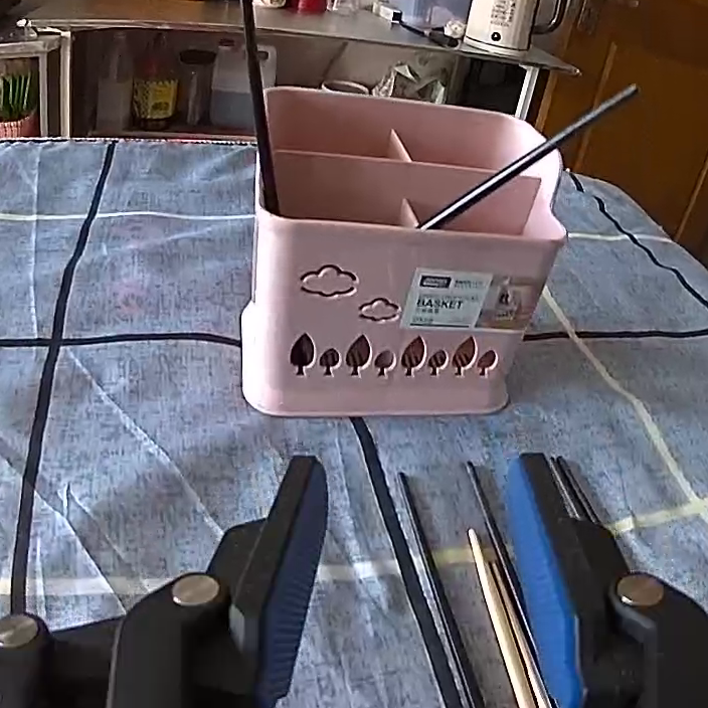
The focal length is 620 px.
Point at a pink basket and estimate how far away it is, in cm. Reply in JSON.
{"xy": [403, 291], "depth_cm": 28.1}
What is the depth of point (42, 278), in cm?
33.7
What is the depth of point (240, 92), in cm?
141.6
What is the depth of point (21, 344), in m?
0.293
